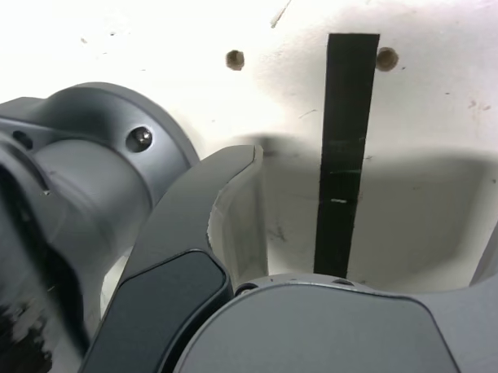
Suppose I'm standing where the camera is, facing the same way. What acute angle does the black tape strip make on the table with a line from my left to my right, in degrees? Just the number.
87

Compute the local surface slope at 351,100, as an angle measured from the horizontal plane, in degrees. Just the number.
0

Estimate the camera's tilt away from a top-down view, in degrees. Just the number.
36

